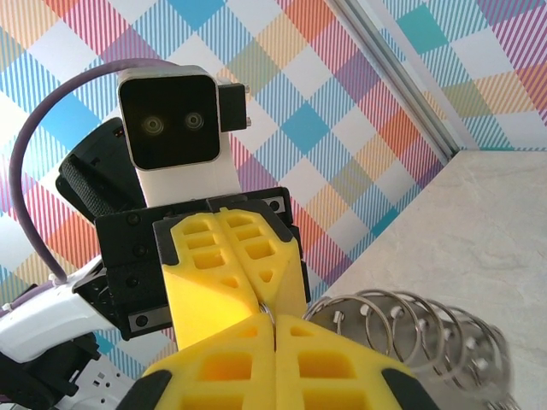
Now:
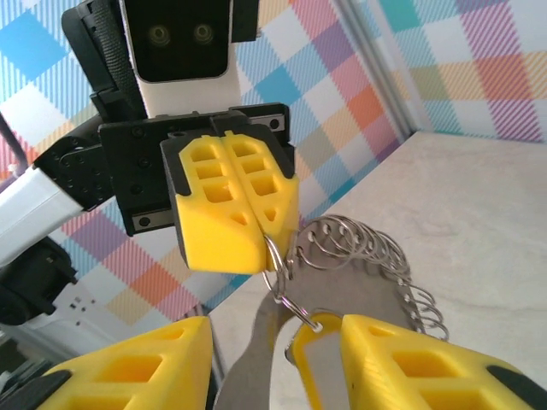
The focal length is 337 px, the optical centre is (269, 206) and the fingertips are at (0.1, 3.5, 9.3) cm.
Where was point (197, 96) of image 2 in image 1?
[193, 181]
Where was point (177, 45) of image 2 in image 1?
[170, 134]
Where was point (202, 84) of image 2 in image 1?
[198, 168]
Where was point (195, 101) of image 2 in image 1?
[192, 186]
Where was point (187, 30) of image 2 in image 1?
[179, 118]
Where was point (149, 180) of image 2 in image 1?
[147, 271]
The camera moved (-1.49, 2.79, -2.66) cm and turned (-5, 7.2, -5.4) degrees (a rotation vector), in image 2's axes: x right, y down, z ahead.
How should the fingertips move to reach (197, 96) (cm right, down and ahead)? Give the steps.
In image 1: (193, 181)
Lens distortion: small
With the camera's turn undone = (193, 181) rotated by (5, -7.2, 5.4) degrees = (150, 140)
Parallax in x = 150 - 197 = -47 px
Pixels from centre = 150 - 269 = -119 px
Depth = (focal length * move right - pixels from centre * move ahead) / parallax = (337 * (-1.49) - (-119) * (-2.66)) / (-47) = (-502.13 - 316.54) / (-47) = -818.67 / (-47) = 17.4 cm
Right of the camera = (x - centre x) * depth / focal length = (197 - 269) * 17.4 / 337 = -3.7 cm
Down from the camera = (y - centre y) * depth / focal length = (96 - 206) * 17.4 / 337 = -5.7 cm
Offset = (right, down, depth) - fingertips = (-3.7, -5.7, 17.4) - (0.1, 3.5, 9.3) = (-3.8, -9.2, 8.1) cm
Between the fingers? no
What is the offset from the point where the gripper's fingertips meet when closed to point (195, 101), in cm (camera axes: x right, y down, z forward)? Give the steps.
In image 1: (192, 186)
Lens distortion: small
With the camera's turn undone = (192, 186) rotated by (5, -7.2, 5.4) degrees = (149, 145)
Parallax in x = 149 - 195 = -46 px
Pixels from centre = 149 - 269 = -120 px
Depth = (focal length * move right - pixels from centre * move ahead) / parallax = (337 * (-1.49) - (-120) * (-2.66)) / (-46) = (-502.13 - 319.2) / (-46) = -821.33 / (-46) = 17.9 cm
Right of the camera = (x - centre x) * depth / focal length = (195 - 269) * 17.9 / 337 = -3.9 cm
Down from the camera = (y - centre y) * depth / focal length = (101 - 206) * 17.9 / 337 = -5.6 cm
Offset = (right, down, depth) - fingertips = (-3.9, -5.6, 17.9) - (0.1, 3.5, 9.3) = (-4.0, -9.1, 8.6) cm
Between the fingers? no
